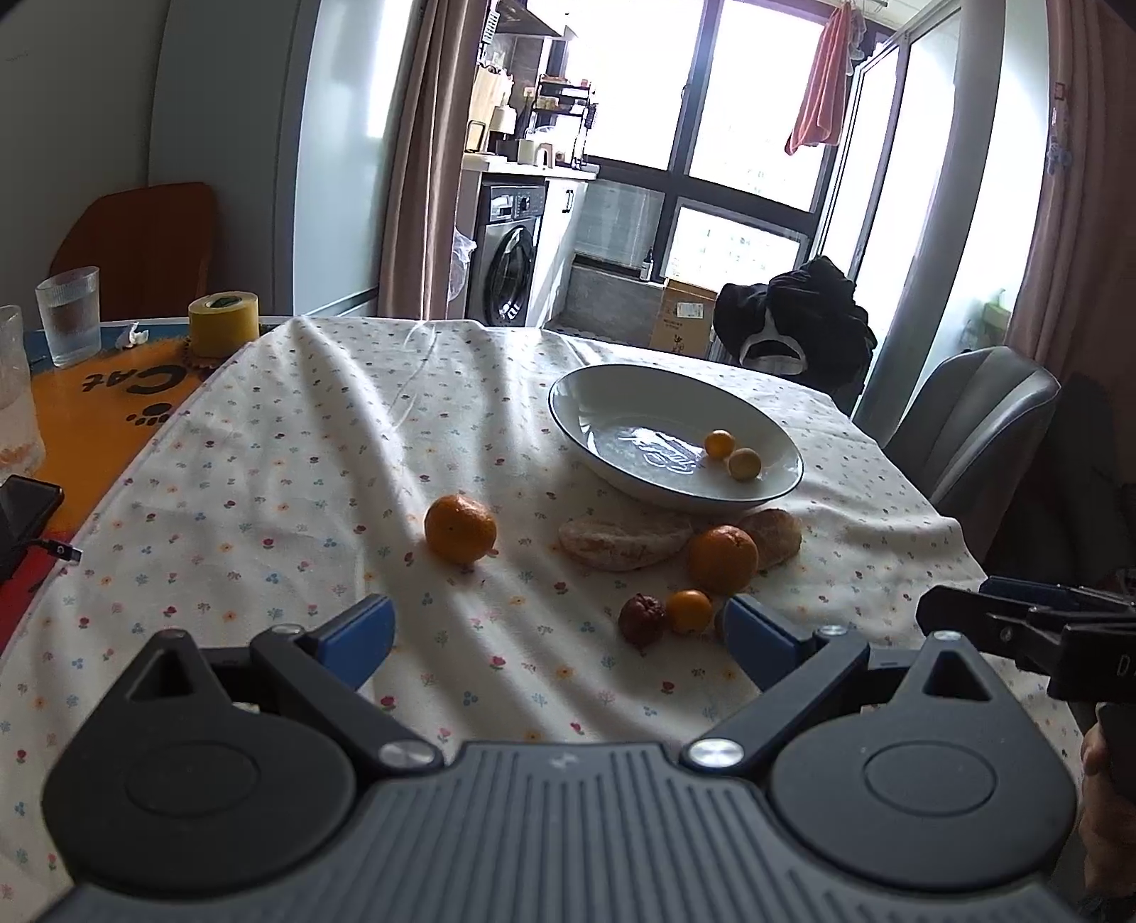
Suppose the yellow tape roll is dragged straight away from the wrinkled dark red fruit @ (640, 616). Which way does it move in the camera's view, right or left?
Answer: left
Would the wrinkled dark red fruit @ (640, 616) need a longer hook than the yellow tape roll to pull it in to the camera?
Answer: no
If a point cloud filter discards everything nearer than a cutoff distance, which of the yellow tape roll or the brownish round fruit @ (723, 556) could survive while the other is cut?
Answer: the yellow tape roll
Which side of the frame, right or left, would you cut away to lose the wrinkled dark red fruit @ (640, 616) while keeping the yellow tape roll?
Answer: right
